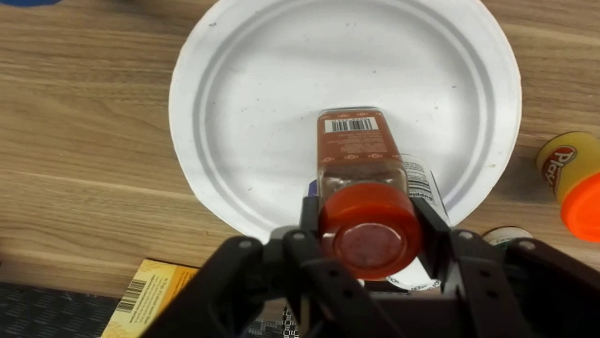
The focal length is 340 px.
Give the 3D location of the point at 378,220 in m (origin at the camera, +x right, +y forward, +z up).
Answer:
(0.030, 0.135, -0.020)

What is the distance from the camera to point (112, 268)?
35.7 centimetres

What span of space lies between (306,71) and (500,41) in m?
0.11

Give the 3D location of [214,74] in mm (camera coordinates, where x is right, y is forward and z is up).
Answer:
(-52, 205, 57)

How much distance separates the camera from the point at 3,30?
219 millimetres

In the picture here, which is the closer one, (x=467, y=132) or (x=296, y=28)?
(x=296, y=28)

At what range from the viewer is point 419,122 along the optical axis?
22.8 cm

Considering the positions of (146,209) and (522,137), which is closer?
(522,137)

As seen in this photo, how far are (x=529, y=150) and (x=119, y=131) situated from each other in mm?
292

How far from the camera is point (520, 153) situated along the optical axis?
23.5cm

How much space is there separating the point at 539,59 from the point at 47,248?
0.45m

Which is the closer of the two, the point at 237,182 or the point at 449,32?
the point at 449,32

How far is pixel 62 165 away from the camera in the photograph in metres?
0.28

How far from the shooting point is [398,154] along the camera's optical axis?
0.17 meters

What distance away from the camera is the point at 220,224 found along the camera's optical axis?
0.30 meters

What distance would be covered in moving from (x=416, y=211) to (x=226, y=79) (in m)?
0.14

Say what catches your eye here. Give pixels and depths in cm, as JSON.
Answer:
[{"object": "yellow box", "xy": [145, 300], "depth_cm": 30.6}, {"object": "plate", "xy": [267, 141], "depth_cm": 24.7}, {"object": "white bottle", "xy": [418, 175], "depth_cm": 20.9}, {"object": "orange-lidded jar", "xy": [575, 183], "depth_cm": 19.2}]

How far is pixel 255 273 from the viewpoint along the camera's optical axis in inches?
4.35
